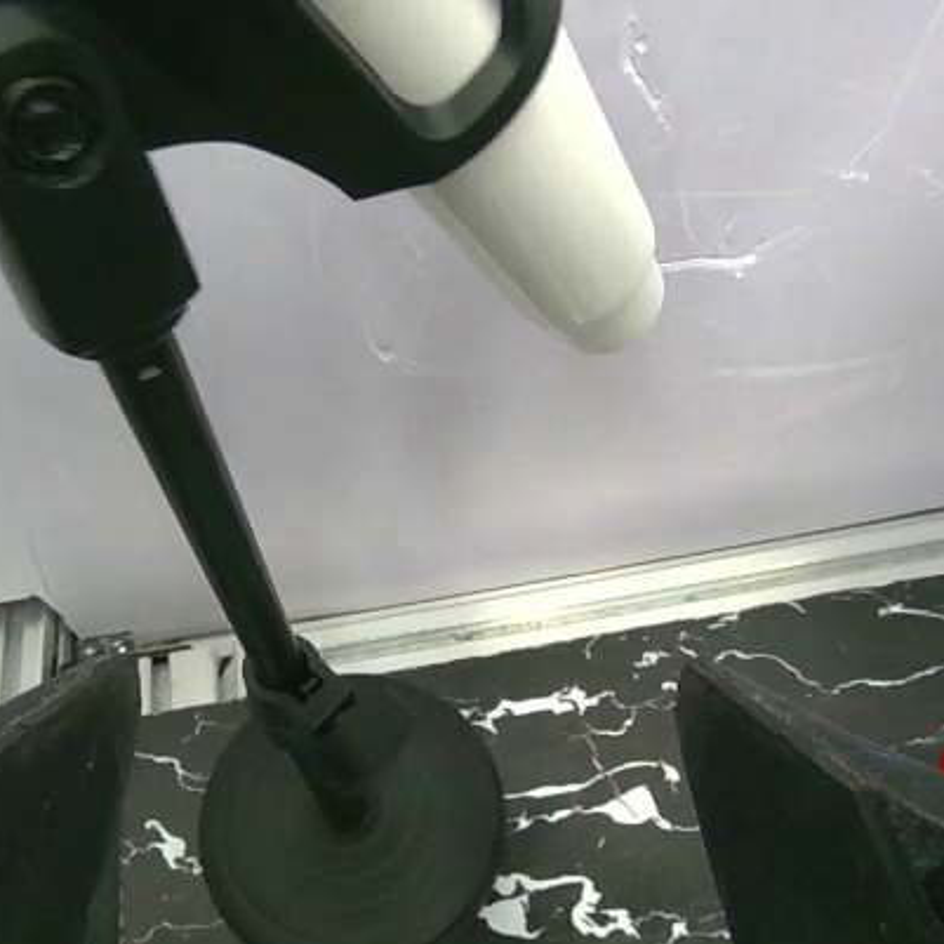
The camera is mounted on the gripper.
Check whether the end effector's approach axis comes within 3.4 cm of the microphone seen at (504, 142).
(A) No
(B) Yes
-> A
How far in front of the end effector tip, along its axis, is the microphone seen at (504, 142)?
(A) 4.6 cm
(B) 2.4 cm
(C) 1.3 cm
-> A
